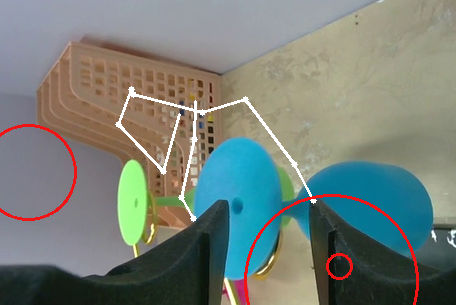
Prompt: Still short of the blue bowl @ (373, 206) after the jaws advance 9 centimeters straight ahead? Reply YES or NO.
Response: NO.

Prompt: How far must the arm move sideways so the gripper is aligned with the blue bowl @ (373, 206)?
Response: 7.1 centimeters to the right.

